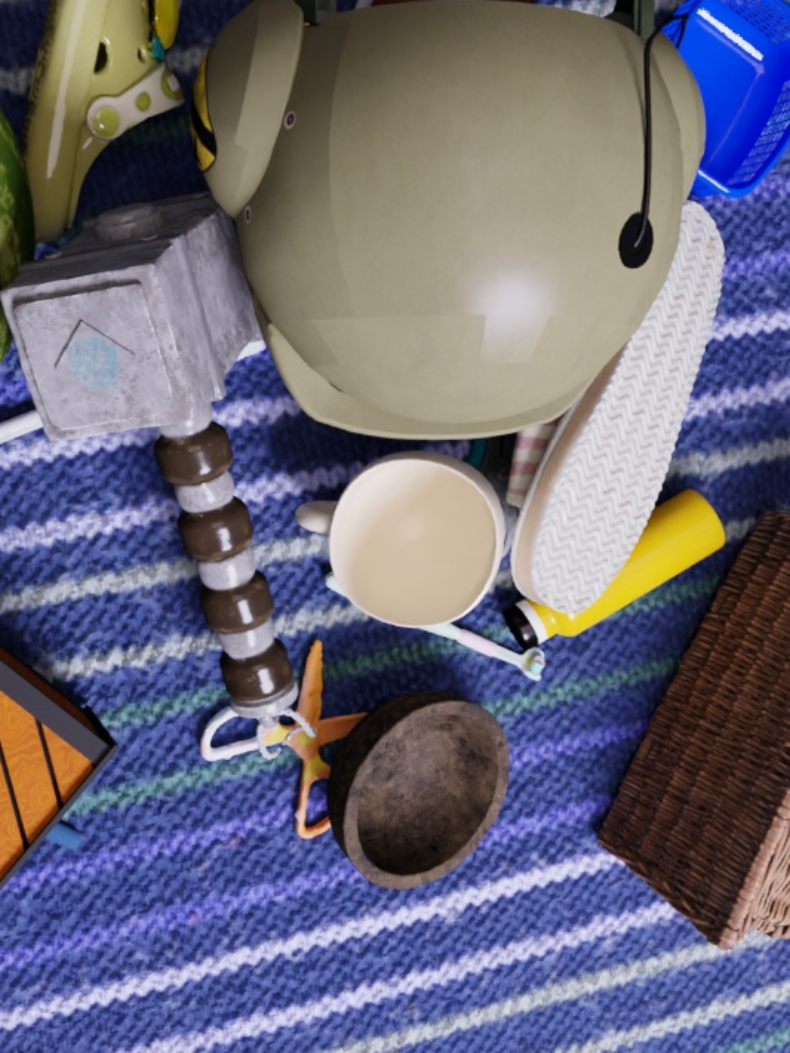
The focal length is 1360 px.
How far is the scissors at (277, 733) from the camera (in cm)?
83.3
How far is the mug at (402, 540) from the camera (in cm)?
78.7
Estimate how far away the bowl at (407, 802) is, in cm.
82.4
